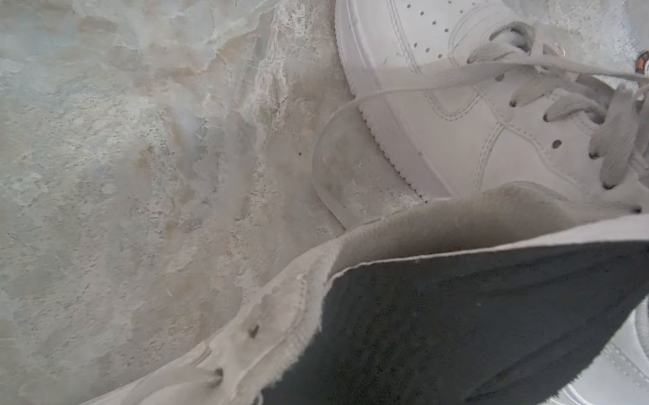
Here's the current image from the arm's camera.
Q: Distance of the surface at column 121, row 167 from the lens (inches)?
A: 7.6 in
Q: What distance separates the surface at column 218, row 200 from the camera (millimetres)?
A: 205 mm
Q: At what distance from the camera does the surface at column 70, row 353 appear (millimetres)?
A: 168 mm
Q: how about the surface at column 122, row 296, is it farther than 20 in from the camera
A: no
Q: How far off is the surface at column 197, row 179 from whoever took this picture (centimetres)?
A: 20.4 cm
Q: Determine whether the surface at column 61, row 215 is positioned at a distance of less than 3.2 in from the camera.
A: no
